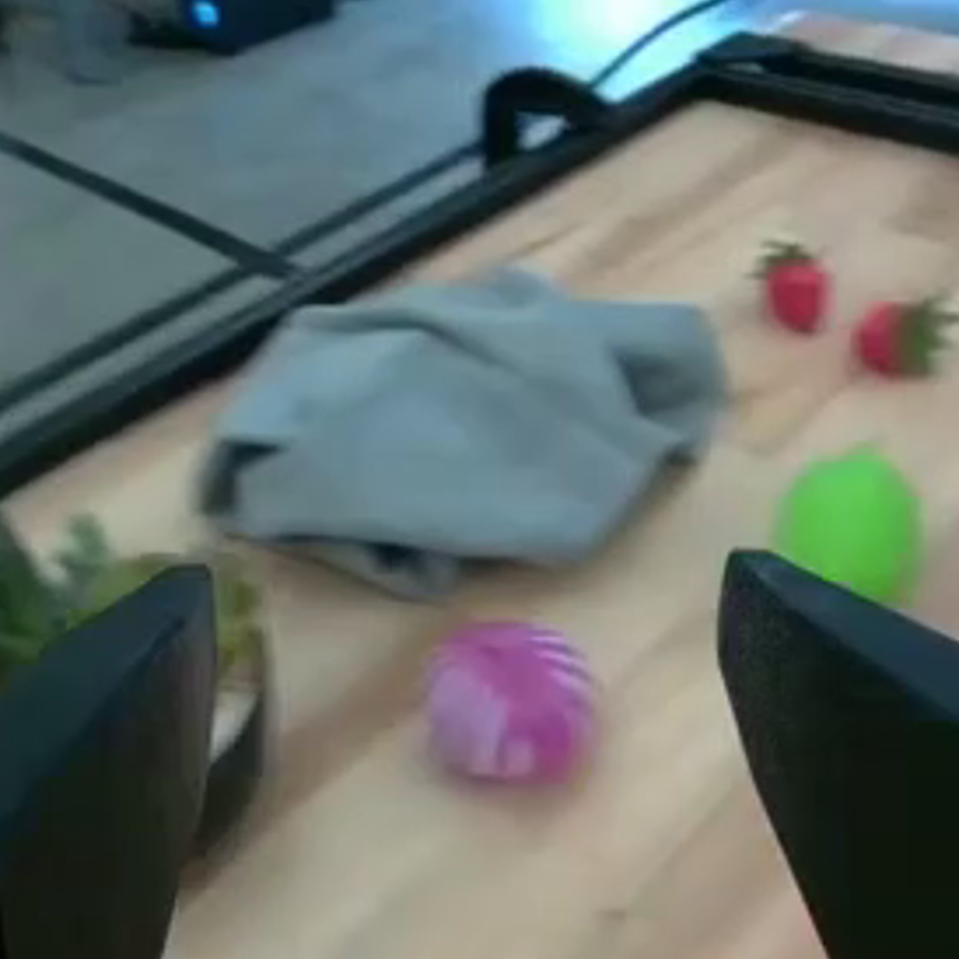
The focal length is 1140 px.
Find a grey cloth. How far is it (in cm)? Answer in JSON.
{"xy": [460, 418], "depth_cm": 45.4}
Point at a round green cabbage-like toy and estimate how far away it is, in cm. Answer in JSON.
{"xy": [848, 523], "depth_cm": 39.1}
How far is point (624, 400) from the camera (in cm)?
45.4
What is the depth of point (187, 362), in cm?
57.3
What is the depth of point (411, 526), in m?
0.421
